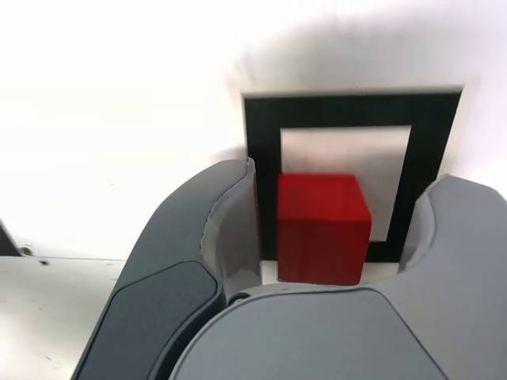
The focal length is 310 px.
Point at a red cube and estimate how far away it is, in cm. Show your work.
Location: (325, 218)
Opposite edges: (277, 228), (369, 230)
Apparent size = sqrt((369 - 277)^2 + (230 - 228)^2) = 92 px
True size: about 4.0 cm
Distance from the camera = focal length * true size / apparent size = 310 * 4.0 / 92 = 13.5 cm
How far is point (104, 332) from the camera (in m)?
0.062
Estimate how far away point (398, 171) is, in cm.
15.7
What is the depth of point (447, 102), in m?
0.137
